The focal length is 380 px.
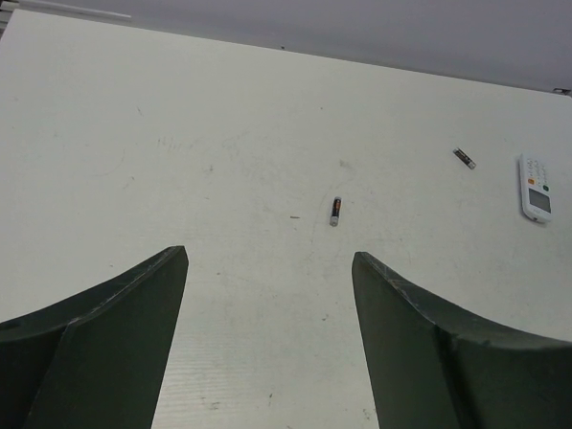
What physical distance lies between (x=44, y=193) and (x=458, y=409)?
1.494 ft

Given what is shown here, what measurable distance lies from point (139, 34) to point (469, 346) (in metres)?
0.672

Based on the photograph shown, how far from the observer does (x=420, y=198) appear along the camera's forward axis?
0.553 meters

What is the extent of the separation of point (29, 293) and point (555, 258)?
0.676 meters

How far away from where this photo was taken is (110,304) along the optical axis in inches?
3.47

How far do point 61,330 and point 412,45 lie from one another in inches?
32.20

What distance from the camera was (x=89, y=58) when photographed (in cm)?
53.9

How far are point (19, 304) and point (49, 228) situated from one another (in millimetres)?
83

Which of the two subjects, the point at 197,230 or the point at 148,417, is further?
the point at 197,230

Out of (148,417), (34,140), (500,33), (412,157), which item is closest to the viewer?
(148,417)

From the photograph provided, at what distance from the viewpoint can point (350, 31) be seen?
70.5 centimetres

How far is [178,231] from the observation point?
1.396ft

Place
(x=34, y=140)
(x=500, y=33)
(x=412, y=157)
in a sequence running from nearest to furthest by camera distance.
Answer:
1. (x=34, y=140)
2. (x=412, y=157)
3. (x=500, y=33)

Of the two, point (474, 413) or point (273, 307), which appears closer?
point (474, 413)

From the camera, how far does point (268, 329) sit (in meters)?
0.391

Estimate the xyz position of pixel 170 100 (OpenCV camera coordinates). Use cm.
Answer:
(-16.6, -16.4, 53.4)

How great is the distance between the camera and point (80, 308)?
0.085 metres

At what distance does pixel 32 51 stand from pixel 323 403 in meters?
0.592

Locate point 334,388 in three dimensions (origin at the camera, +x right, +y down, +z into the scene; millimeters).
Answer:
(49, 174, 376)

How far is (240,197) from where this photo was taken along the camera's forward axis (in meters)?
0.472

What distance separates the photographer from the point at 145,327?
10.6 centimetres

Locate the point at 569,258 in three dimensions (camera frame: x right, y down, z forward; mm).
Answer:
(426, 65, 565)

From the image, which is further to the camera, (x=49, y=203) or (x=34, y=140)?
(x=34, y=140)
